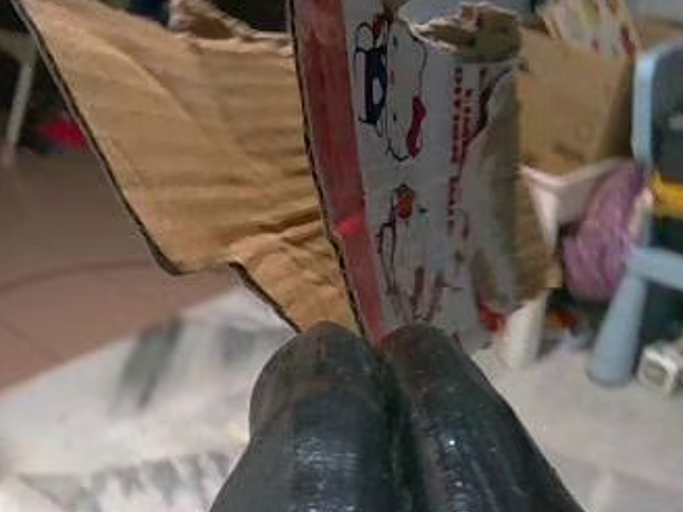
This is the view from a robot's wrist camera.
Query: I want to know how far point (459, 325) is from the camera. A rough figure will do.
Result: 7 in.
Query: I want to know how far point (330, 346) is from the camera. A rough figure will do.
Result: 3 in.
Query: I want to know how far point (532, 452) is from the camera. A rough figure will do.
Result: 3 in.
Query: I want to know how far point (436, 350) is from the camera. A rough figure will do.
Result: 3 in.
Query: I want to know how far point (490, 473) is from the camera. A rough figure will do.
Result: 3 in.
